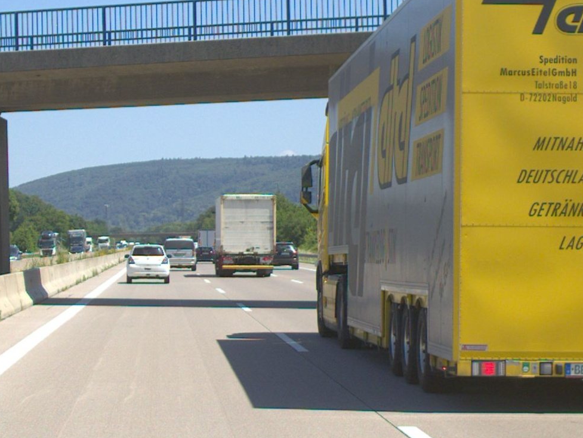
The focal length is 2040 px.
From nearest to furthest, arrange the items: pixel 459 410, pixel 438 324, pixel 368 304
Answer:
pixel 459 410 → pixel 438 324 → pixel 368 304

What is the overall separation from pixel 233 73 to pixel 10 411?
109 ft

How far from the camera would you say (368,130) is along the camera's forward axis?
2812 cm

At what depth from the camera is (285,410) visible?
60.2 feet

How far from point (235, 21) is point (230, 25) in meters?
6.55

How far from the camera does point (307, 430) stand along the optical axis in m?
16.5

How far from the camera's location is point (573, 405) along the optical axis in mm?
19281

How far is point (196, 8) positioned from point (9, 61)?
5065 mm

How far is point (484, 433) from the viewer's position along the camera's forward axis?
16.3 meters

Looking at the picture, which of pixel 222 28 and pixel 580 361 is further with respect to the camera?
pixel 222 28

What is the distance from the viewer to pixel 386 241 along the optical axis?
994 inches

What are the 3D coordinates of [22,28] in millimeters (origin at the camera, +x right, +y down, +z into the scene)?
(-6742, -4743, 51103)

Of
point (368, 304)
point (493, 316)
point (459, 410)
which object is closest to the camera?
point (493, 316)

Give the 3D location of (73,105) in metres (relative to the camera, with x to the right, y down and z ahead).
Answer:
(-5.83, -3.01, 54.51)

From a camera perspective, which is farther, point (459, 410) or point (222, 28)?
point (222, 28)

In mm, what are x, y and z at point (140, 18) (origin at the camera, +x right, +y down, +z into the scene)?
(-3703, -4876, 50204)

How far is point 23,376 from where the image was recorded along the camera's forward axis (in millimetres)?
22607

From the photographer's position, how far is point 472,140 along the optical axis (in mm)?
17946

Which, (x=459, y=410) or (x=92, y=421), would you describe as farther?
(x=459, y=410)

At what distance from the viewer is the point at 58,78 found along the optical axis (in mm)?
52238

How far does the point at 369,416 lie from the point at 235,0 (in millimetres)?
32451

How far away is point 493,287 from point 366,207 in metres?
11.2

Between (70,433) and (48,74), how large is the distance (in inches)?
1452
